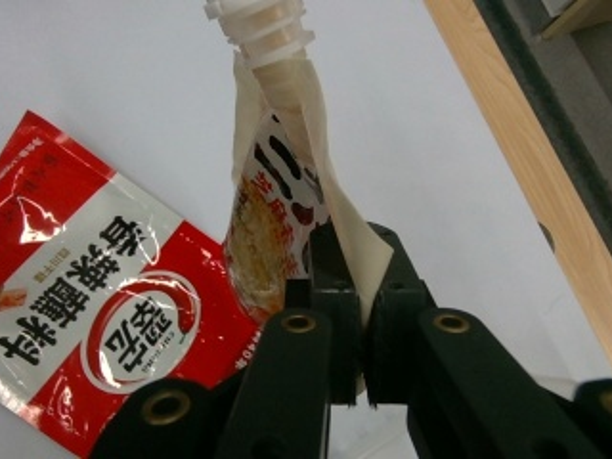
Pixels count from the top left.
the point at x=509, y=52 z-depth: 131.6 centimetres
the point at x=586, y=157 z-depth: 127.5 centimetres
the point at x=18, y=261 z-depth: 26.2 centimetres
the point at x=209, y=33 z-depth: 35.7 centimetres
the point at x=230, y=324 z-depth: 29.2 centimetres
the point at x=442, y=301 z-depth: 34.5 centimetres
